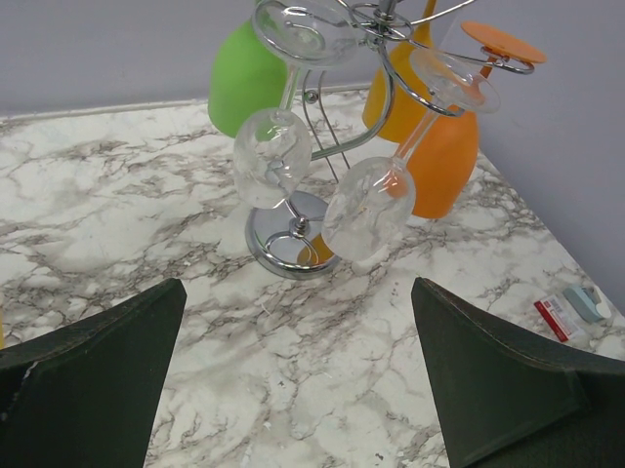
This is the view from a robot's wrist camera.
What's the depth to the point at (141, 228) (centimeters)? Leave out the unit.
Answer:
51.3
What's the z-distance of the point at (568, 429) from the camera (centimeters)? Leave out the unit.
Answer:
6.0
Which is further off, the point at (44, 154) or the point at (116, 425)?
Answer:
point at (44, 154)
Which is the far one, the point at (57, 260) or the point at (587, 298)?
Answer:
point at (587, 298)
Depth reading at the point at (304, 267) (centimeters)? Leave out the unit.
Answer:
52.3
